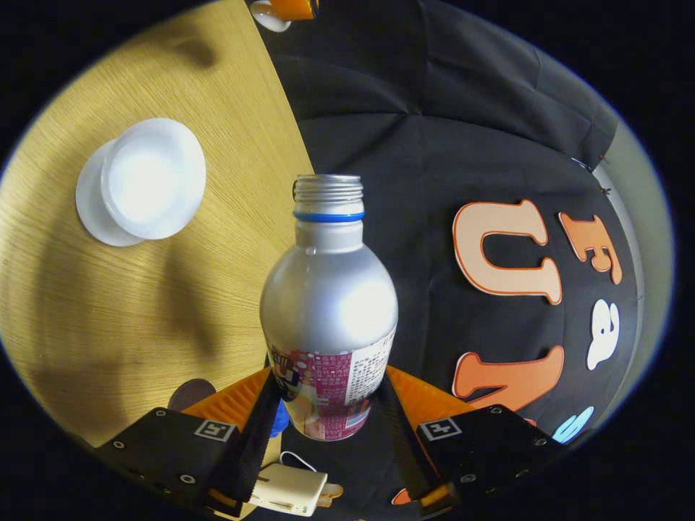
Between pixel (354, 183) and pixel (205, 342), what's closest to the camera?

For pixel (354, 183) versus pixel (205, 342), closer to the camera is pixel (354, 183).

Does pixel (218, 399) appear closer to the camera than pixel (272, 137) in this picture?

Yep.

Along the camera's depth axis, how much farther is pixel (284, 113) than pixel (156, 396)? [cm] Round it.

Along the depth axis, pixel (284, 113) lies beyond pixel (156, 396) by 26 cm.

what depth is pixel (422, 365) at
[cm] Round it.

The camera sees pixel (422, 365) at a depth of 42 cm.

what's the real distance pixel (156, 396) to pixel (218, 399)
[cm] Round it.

distance from pixel (156, 396) to pixel (218, 399) is roughly 15 cm

